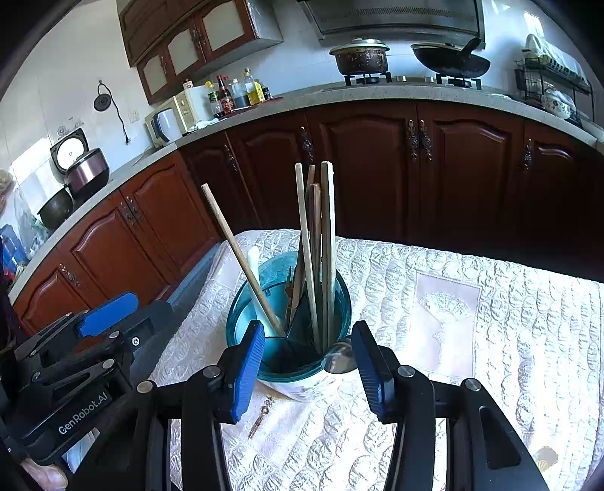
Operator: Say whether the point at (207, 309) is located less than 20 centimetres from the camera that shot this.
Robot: nope
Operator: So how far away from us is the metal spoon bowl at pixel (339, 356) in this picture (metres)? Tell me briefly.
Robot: Measured from the camera, the metal spoon bowl at pixel (339, 356) is 0.161 metres away.
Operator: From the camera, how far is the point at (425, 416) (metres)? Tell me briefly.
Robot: The camera is separated from the point at (425, 416) by 0.054 metres.
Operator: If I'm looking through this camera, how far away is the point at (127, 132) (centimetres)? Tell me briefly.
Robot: From the lens, the point at (127, 132) is about 107.9 centimetres away.
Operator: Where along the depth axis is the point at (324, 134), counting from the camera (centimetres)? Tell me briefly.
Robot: The point at (324, 134) sits 76.2 centimetres from the camera.
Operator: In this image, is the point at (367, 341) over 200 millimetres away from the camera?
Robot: nope
